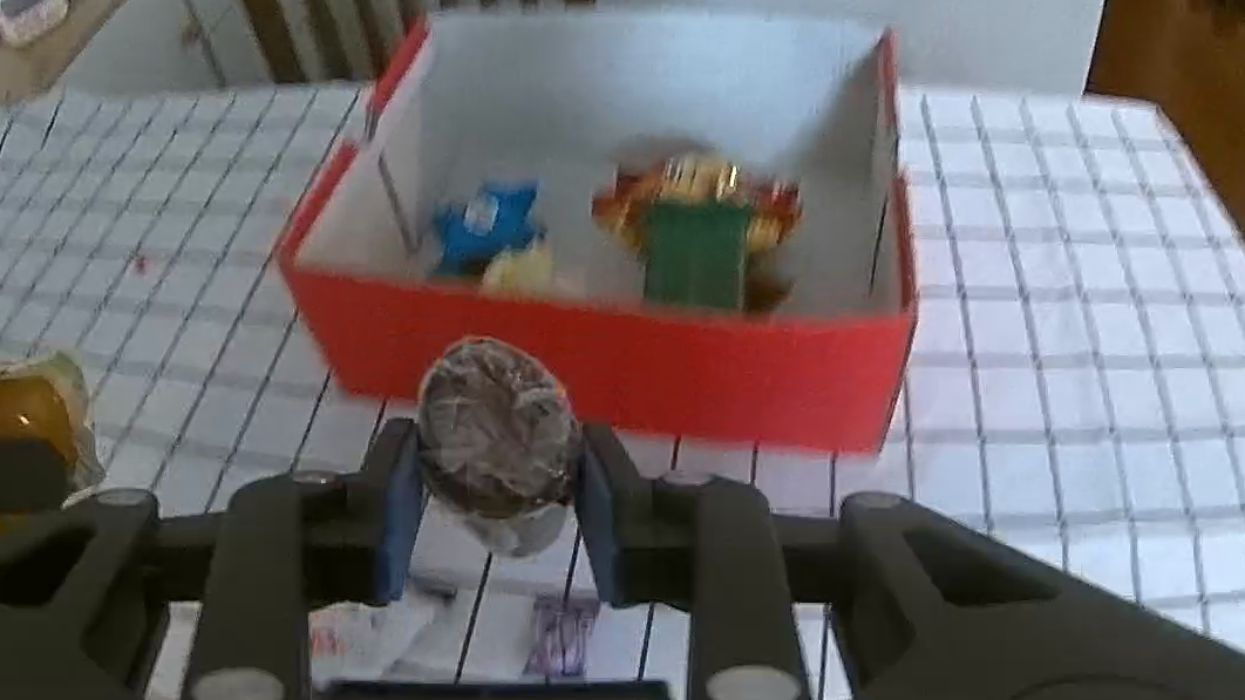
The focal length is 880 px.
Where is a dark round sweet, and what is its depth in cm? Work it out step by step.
Location: (498, 436)
Opposite edges: (442, 503), (559, 383)
Span in the image = √((559 − 442)² + (503 − 383)²) = 168 px
Physical span ≈ 2.7 cm
Distance from the camera = focal length × physical span / span in the image = 880 × 2.7 / 168 = 14.1 cm
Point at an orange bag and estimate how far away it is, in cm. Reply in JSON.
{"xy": [684, 181], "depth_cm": 43.7}
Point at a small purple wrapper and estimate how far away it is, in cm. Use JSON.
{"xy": [563, 636], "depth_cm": 34.1}
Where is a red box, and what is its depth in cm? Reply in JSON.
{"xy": [613, 366], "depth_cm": 37.1}
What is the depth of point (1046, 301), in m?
0.421
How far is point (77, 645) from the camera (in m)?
0.059
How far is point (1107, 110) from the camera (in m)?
0.519
